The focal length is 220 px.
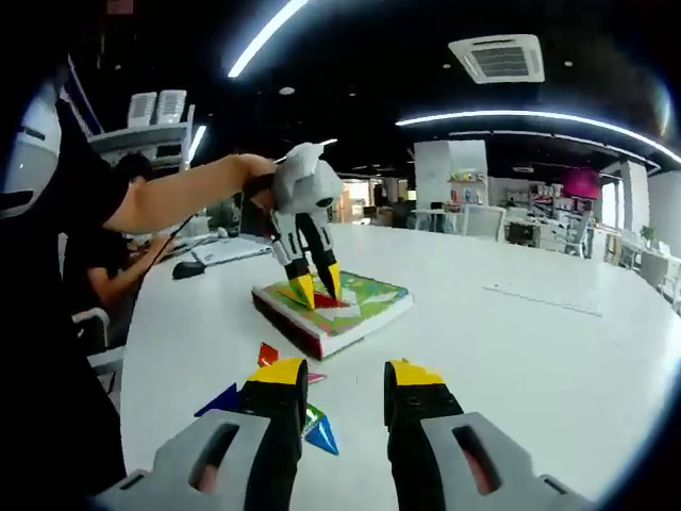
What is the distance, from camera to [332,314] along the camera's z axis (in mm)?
287

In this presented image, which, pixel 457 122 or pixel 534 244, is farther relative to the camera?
pixel 457 122

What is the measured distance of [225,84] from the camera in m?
2.138

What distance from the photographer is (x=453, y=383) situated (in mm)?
180

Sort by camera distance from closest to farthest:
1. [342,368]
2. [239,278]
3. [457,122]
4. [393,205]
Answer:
[342,368] → [239,278] → [457,122] → [393,205]

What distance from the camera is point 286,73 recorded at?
220.7cm

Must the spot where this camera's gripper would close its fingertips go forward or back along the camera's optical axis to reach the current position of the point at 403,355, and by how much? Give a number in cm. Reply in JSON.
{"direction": "forward", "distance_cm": 10.8}

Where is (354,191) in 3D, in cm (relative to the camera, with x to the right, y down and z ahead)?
(23.8, -153.7, 503.2)

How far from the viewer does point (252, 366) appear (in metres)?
0.216

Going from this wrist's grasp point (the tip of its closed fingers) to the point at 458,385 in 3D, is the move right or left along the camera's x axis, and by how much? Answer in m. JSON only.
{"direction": "right", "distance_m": 0.101}

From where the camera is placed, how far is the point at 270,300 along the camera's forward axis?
326mm

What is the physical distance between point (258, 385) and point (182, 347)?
25.2cm

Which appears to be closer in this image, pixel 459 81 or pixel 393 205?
pixel 459 81

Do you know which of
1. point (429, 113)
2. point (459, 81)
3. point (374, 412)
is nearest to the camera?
point (374, 412)

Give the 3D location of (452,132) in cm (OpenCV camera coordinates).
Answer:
(242.5, -281.0, 405.8)

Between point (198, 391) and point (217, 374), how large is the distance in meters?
0.034

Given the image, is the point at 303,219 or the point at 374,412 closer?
the point at 374,412

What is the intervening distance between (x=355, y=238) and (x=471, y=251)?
0.474m

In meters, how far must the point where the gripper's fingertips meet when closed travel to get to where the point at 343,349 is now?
0.137

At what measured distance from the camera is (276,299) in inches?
13.00

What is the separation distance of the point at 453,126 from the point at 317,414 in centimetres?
520.1

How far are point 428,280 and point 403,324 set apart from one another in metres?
0.191

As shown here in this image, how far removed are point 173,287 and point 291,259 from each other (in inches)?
14.97

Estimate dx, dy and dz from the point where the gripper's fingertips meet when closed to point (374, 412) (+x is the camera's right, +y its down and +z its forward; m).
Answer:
(0.014, 0.078, 0.032)

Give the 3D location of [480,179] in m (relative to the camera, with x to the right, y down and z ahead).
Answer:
(2.410, -1.392, 3.297)

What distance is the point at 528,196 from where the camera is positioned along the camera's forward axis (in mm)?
3814

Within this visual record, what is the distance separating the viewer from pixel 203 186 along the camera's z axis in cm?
26.0
